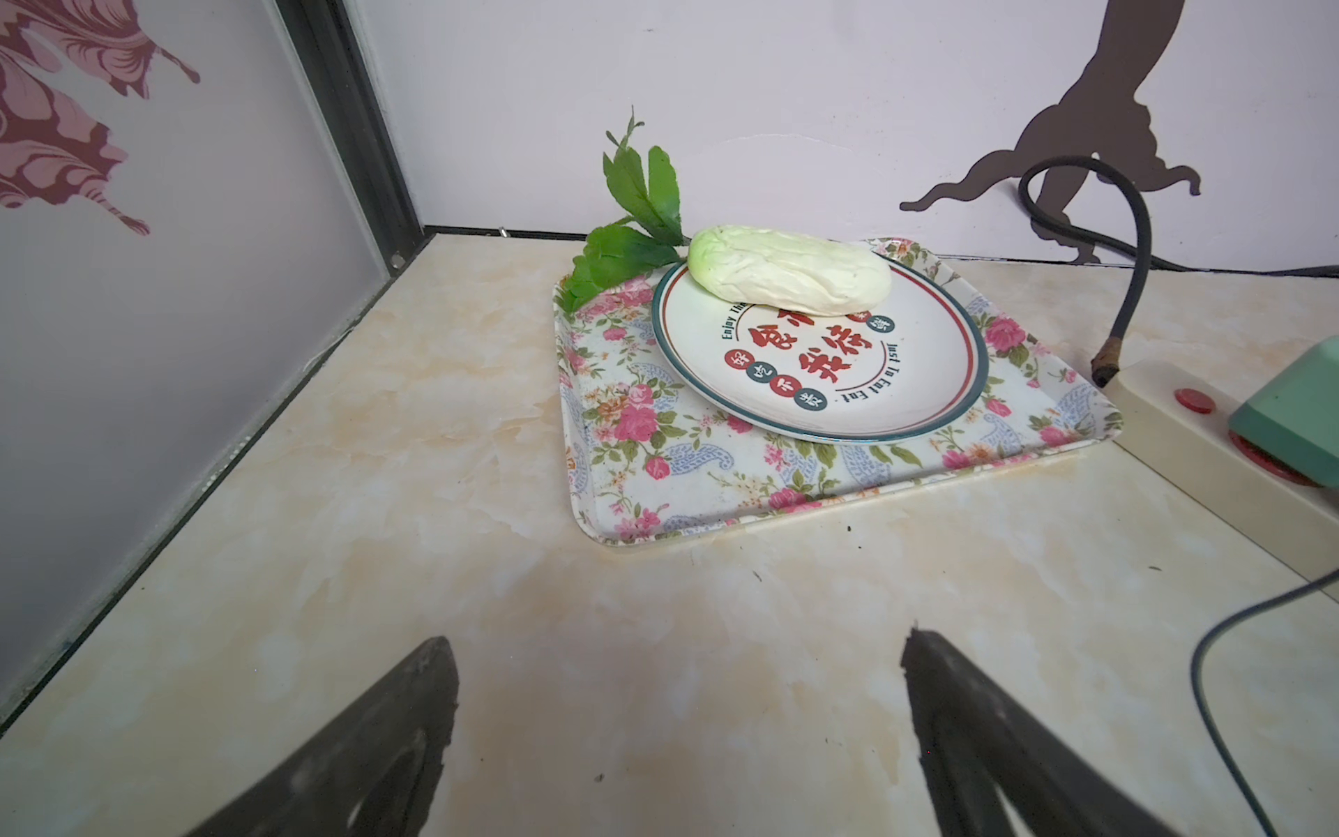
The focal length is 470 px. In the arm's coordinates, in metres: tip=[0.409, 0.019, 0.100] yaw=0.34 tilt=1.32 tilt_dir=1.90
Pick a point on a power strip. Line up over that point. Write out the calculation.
Power strip: at (1174, 408)
Where the gripper would land: (666, 781)
Error right in the image ≈ 0.259 m
Error up in the image ≈ 0.139 m
Image right, in the arm's axes = (cos(yaw), sin(yaw)) = (cos(0.34), sin(0.34)) = (0.943, 0.333)
Image up, in the arm's axes = (-sin(yaw), cos(yaw)) = (-0.333, 0.943)
Move = error right × image right + error up × image up = 0.259 × (0.943, 0.333) + 0.139 × (-0.333, 0.943) = (0.198, 0.217) m
New position = tip + move = (0.409, 0.019) + (0.198, 0.217) = (0.607, 0.236) m
Length of the move = √(0.198² + 0.217²) = 0.294 m
Lined up to begin with (within 0.02 m)? 0.294 ≥ 0.02, so no
